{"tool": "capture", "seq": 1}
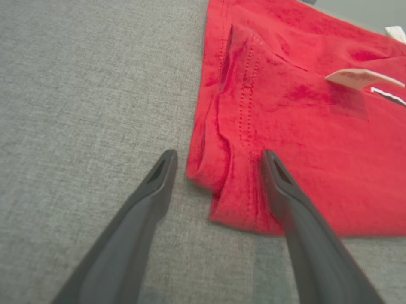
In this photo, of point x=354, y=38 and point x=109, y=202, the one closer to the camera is point x=109, y=202.
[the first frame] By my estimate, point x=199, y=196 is 10 cm from the camera.
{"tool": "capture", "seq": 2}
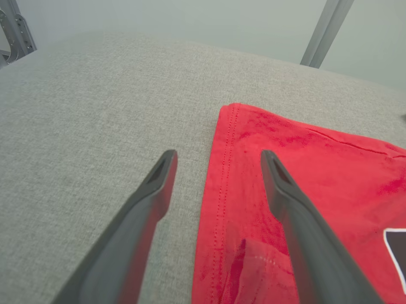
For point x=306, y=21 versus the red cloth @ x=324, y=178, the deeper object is point x=306, y=21.
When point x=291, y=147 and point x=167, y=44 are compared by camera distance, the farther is point x=167, y=44.
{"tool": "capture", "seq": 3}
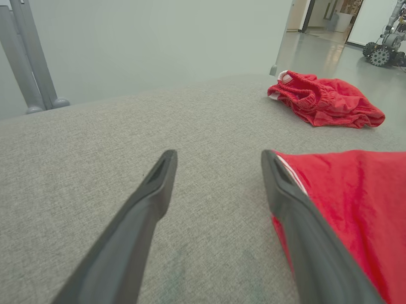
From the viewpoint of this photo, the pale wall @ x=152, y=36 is 63 cm away.
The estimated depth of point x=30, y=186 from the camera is 18 cm.
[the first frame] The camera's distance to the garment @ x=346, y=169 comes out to 11 cm.
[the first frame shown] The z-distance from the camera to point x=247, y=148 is 11 cm.
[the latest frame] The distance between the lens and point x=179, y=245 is 15 cm.
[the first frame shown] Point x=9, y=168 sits 9 cm from the camera.
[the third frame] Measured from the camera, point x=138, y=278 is 7 cm away.
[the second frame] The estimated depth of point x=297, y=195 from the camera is 8 cm.
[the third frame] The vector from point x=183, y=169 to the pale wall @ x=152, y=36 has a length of 58 cm.
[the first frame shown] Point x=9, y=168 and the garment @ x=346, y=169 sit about 16 cm from each other.
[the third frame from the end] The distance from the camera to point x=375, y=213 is 10 cm.
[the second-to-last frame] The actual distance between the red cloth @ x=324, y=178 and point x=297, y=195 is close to 12 cm.
